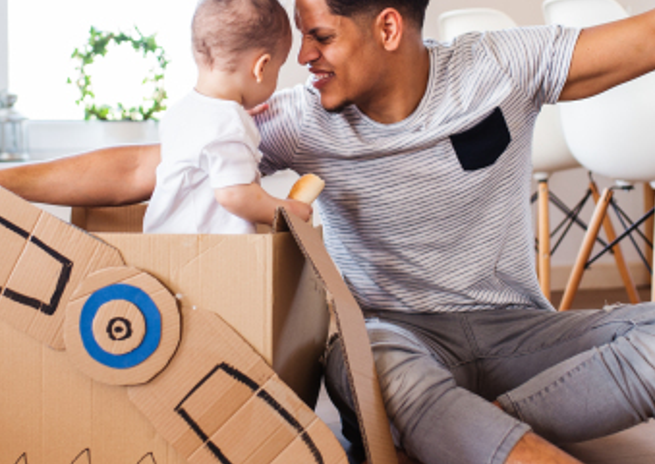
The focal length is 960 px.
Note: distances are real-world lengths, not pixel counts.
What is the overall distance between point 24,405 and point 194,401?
22 centimetres

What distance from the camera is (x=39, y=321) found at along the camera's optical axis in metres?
1.15

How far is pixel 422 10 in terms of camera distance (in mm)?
1500

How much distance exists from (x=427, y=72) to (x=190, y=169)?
1.36ft

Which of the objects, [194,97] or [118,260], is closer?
[118,260]

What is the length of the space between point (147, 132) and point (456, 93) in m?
1.84

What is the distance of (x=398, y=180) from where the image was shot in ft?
4.71

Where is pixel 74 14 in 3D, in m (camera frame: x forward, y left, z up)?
(3.09, 0.83, 0.72)

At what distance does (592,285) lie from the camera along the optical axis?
3.48 m

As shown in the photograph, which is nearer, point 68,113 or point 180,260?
point 180,260

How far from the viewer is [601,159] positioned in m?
2.53

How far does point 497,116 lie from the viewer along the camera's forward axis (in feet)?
4.76

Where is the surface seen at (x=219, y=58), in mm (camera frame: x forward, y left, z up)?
(1401, 160, 256)

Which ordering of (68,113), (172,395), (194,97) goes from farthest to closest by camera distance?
1. (68,113)
2. (194,97)
3. (172,395)

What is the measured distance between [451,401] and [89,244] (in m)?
0.48

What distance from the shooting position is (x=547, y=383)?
130cm

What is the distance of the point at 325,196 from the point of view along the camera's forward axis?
4.91 ft

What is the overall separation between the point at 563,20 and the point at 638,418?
1.32 m

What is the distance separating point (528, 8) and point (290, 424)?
2.59m

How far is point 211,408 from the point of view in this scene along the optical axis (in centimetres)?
114

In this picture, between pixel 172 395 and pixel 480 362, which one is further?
pixel 480 362

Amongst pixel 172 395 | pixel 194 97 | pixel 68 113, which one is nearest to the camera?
pixel 172 395

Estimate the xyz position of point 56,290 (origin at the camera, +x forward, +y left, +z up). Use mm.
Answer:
(1146, 325, -71)
